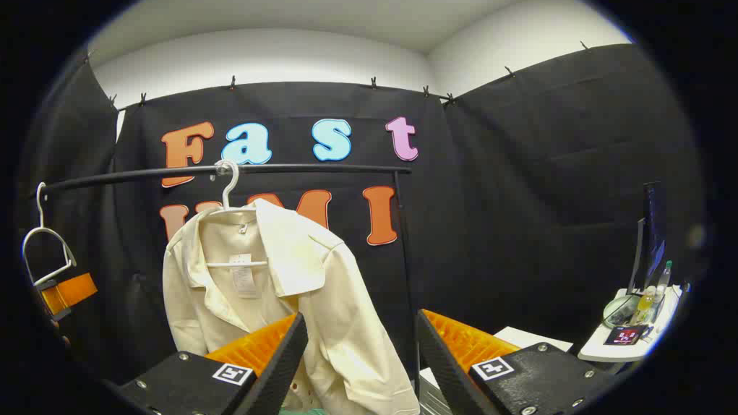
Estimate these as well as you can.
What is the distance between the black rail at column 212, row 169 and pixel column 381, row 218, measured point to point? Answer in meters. 0.897 meters.
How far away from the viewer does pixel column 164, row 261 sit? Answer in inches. 12.8 inches.
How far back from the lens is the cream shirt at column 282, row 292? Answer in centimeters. 28.1 centimeters.
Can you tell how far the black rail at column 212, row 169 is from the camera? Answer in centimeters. 32.8 centimeters.
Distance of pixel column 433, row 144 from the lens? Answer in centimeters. 137.1 centimeters.
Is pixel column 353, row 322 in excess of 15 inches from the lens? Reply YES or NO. NO.
